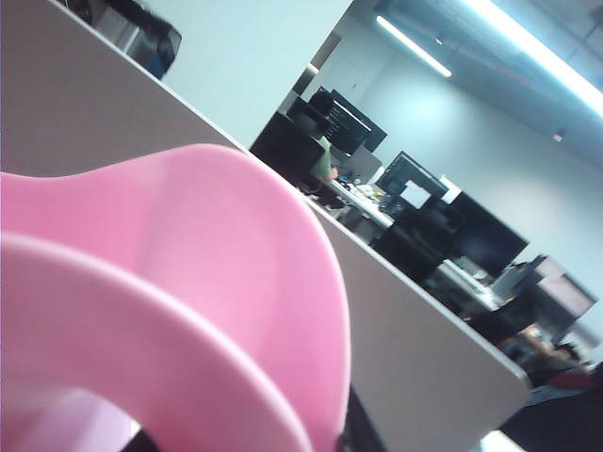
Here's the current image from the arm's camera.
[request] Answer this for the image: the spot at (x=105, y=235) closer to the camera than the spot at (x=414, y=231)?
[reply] Yes.
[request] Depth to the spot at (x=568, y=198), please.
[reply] 16.8 feet.
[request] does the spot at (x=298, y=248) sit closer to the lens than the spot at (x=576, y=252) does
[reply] Yes.
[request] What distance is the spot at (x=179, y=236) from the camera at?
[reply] 0.4 feet.
